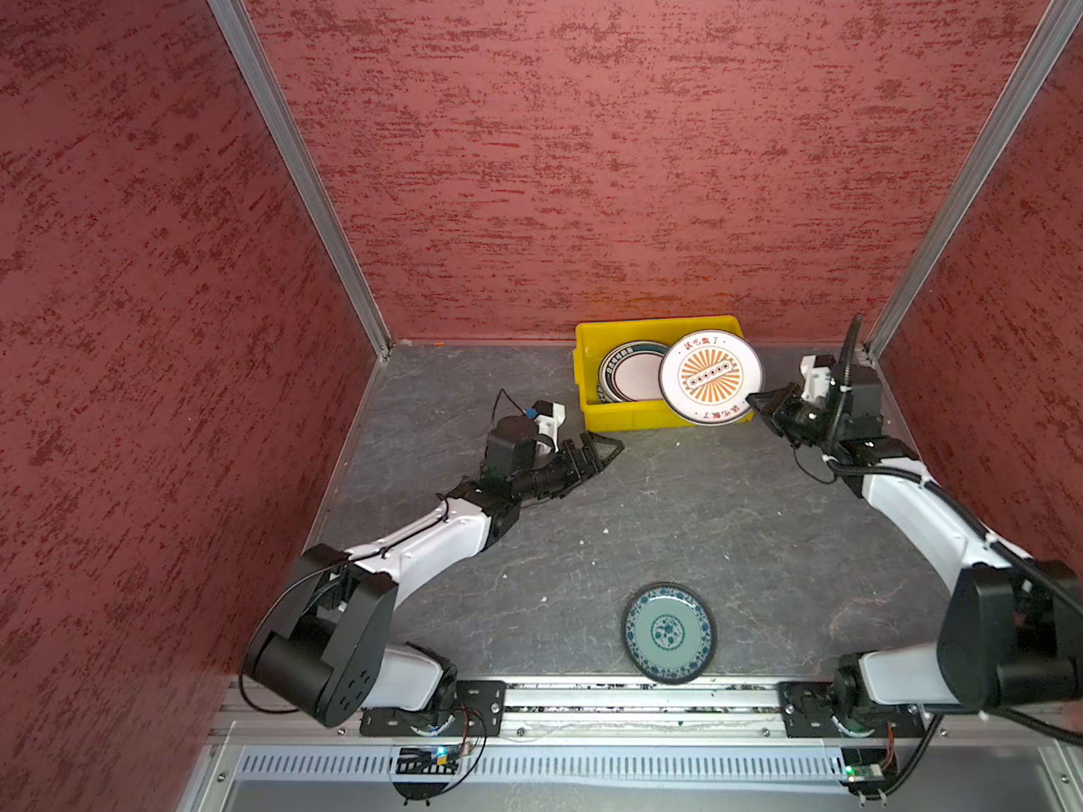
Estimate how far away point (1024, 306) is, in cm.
84.2
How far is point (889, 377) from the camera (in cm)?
125.6
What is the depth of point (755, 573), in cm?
89.4
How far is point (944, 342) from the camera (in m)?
1.04
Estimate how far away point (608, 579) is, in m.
0.88
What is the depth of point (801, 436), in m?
0.76
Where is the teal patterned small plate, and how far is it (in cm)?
(670, 628), 82.8 cm
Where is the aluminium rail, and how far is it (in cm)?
(729, 708), 76.9 cm
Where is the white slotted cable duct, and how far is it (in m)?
(823, 762), 0.718 m
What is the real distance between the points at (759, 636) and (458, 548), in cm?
52.4
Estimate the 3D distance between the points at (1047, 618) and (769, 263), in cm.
80.6
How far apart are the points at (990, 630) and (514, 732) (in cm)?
61.5
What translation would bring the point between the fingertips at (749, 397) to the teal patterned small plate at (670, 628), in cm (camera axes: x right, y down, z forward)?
-14.0, 37.1, -4.7
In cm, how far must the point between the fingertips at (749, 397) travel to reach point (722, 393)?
4.7
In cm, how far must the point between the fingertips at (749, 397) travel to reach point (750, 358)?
7.6
